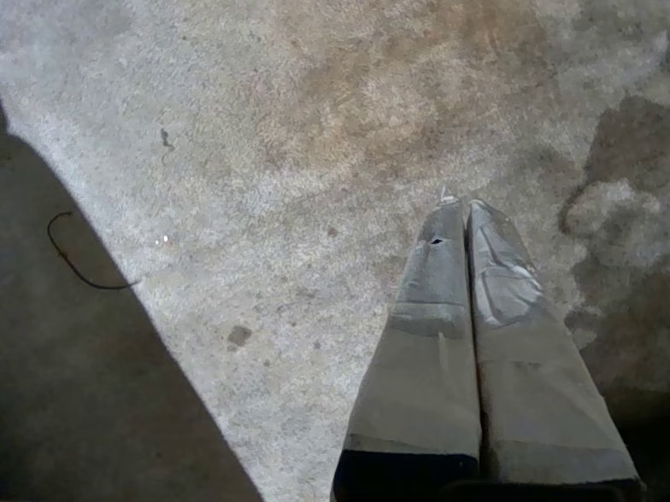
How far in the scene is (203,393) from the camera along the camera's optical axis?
56.6 cm

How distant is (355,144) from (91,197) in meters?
0.25

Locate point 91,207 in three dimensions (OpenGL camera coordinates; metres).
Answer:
(-0.220, 0.040, -0.538)

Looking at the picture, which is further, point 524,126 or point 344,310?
point 344,310

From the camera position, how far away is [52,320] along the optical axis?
1.883ft

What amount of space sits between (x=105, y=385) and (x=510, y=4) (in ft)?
1.70

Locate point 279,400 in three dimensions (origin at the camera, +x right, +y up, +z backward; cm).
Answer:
(-5.3, -14.8, -55.5)

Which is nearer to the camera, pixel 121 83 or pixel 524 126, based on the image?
pixel 524 126

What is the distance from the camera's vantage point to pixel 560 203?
0.46 meters

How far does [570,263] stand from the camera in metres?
0.47

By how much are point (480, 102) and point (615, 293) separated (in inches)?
8.37

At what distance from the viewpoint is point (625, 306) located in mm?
474

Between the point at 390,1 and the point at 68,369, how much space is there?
18.31 inches

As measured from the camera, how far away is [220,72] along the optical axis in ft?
1.60

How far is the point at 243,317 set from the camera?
0.54 m

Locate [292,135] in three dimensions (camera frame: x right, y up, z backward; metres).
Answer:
(-0.035, 0.101, -0.489)

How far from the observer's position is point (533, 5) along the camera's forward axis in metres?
0.43

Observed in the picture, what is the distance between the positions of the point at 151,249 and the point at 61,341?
13.8 cm

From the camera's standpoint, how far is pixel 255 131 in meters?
0.49

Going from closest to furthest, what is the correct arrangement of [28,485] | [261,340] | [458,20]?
[458,20], [261,340], [28,485]

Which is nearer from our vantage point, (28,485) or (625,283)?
(625,283)

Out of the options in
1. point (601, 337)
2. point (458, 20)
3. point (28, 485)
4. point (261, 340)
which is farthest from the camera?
point (28, 485)

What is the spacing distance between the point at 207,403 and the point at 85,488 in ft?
0.57
